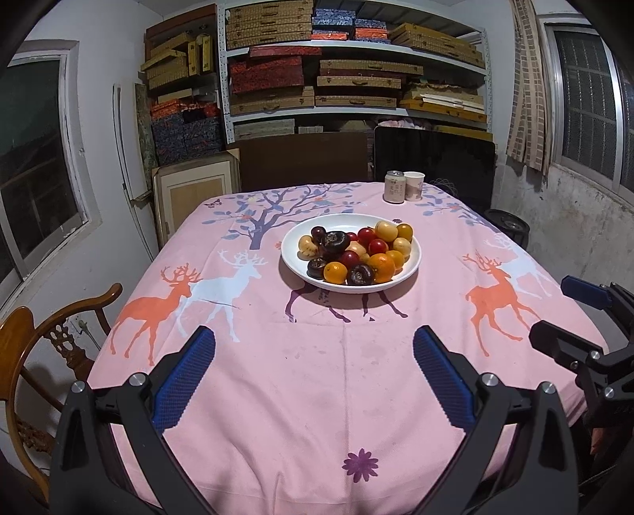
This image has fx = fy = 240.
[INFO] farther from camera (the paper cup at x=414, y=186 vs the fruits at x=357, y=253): paper cup
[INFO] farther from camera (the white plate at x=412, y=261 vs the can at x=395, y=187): can
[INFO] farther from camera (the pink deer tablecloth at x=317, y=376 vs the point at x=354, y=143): point at x=354, y=143
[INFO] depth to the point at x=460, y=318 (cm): 30.6
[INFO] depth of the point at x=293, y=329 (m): 0.323
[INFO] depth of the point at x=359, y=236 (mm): 429
